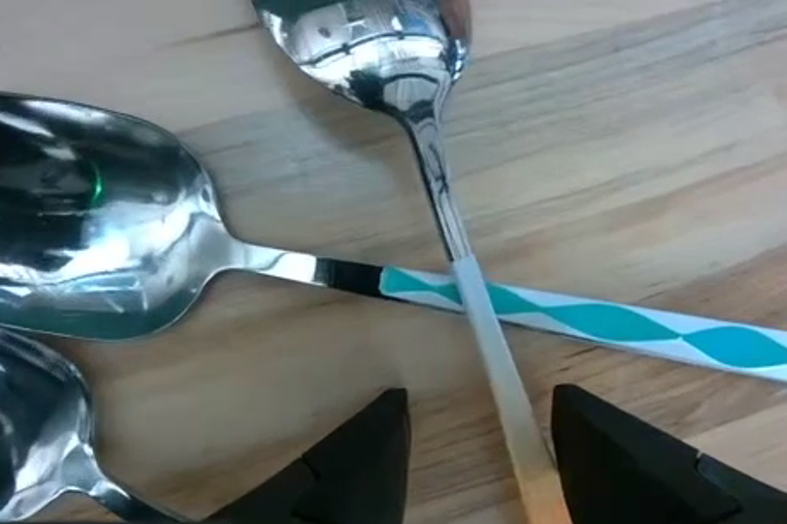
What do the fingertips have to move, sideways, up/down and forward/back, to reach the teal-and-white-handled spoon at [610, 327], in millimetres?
To get to the teal-and-white-handled spoon at [610, 327]: 26 mm to the right, 16 mm up and 4 mm forward.

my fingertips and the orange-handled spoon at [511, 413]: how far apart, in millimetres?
Roughly 7 mm.

